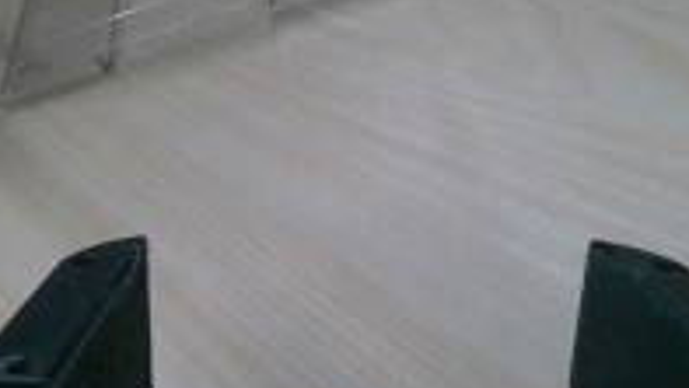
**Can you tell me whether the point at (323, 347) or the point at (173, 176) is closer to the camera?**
The point at (323, 347)

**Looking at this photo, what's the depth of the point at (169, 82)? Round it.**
23 cm

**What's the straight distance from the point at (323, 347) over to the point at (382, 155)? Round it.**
5 cm

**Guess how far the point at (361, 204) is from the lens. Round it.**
18 cm

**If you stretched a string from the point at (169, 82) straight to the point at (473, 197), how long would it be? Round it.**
11 cm

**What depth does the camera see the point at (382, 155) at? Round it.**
19 cm

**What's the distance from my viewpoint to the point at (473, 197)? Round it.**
17 cm

